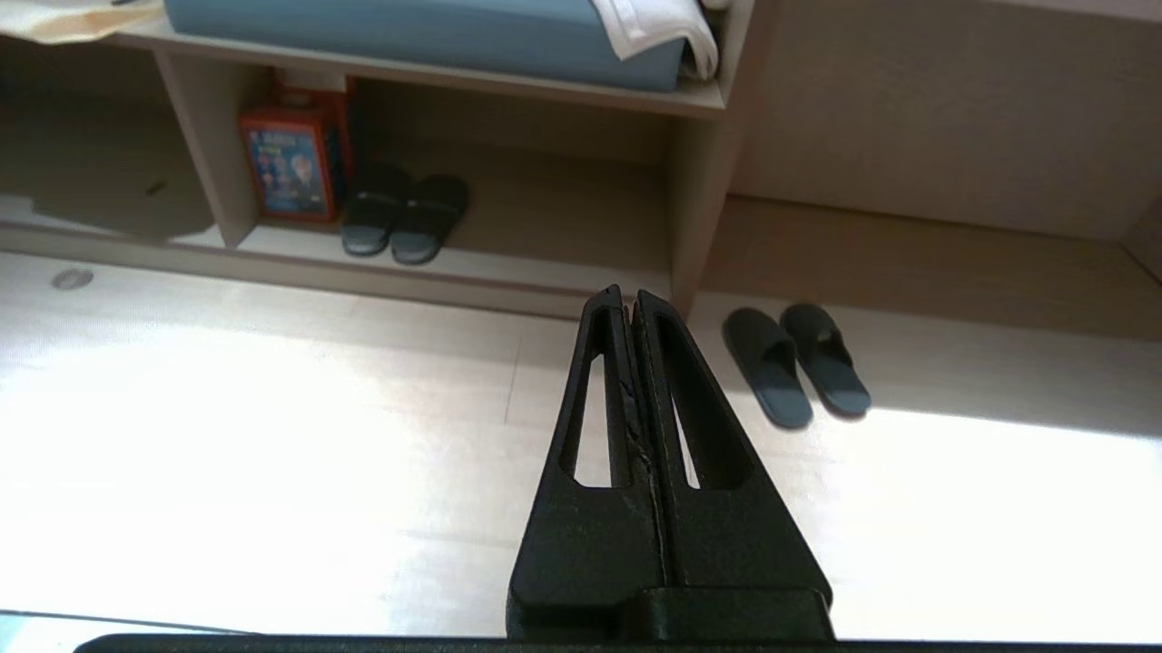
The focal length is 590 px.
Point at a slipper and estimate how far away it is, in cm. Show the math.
Location: (760, 345)
Opposite edges: (747, 381), (795, 354)
Span in the image = √((795 - 747)² + (381 - 354)²) = 55 px
True span ≈ 9.7 cm
Distance = focal length · true span / span in the image = 590 · 9.7 / 55 = 104.1 cm
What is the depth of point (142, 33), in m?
0.788
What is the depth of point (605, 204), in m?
1.237
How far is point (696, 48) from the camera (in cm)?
80.2
